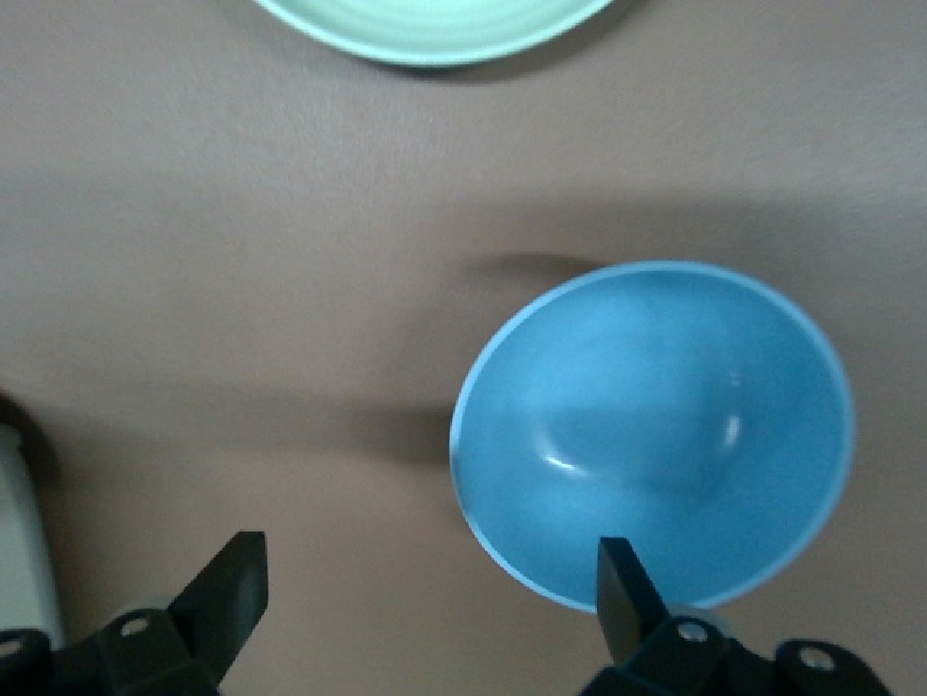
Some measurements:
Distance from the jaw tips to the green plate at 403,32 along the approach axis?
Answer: 5 centimetres
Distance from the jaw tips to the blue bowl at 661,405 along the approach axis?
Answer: 8 centimetres
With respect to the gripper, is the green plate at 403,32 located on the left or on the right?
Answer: left
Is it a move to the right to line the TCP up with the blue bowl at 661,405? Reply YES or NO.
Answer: YES
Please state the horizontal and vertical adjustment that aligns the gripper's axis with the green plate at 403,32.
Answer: 1 centimetre to the left, then 17 centimetres up
